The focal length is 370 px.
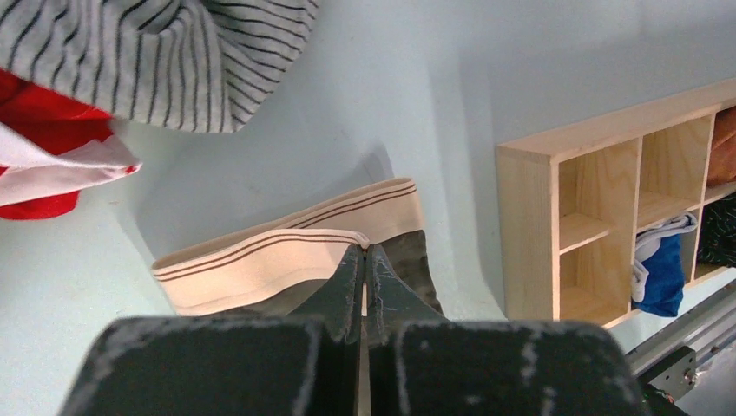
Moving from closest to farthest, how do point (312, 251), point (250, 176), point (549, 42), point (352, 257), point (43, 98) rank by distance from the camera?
point (352, 257), point (43, 98), point (312, 251), point (250, 176), point (549, 42)

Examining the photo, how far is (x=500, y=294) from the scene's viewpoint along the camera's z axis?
12.64 inches

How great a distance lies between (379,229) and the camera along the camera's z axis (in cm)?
22.2

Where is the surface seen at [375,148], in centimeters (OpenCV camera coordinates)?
(0.3, -3.9, 24.4)

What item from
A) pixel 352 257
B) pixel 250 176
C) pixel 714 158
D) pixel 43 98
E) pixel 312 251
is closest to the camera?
pixel 352 257

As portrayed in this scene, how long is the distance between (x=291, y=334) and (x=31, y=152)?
0.159 metres

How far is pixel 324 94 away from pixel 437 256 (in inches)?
5.74

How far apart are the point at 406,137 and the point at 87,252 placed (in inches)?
7.80

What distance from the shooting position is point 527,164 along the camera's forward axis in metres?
0.252

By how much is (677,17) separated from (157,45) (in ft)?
1.275

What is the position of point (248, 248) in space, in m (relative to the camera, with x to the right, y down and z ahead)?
(-0.063, 0.021, 0.193)

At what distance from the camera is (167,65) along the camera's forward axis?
140mm

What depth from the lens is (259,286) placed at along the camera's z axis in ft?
0.656

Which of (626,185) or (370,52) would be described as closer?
(370,52)

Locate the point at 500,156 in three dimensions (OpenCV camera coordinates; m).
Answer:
(0.096, -0.038, 0.275)

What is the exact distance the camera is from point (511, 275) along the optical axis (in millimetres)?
306

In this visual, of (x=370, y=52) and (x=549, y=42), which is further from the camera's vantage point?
(x=549, y=42)

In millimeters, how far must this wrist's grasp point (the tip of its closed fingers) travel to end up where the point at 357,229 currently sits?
68

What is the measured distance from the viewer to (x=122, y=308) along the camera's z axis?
215 mm

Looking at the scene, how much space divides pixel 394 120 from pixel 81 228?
18.9cm

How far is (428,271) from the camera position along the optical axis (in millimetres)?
268

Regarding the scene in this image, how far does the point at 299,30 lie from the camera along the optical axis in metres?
0.181

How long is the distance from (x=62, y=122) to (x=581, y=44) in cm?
32.9

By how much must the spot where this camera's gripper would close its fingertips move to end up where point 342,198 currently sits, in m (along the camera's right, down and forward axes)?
(-0.015, -0.025, 0.068)

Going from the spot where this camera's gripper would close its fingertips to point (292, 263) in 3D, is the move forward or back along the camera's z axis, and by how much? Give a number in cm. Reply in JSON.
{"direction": "forward", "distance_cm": 4.9}

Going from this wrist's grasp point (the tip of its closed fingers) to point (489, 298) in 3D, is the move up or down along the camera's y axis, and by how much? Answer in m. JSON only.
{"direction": "down", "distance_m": 0.058}
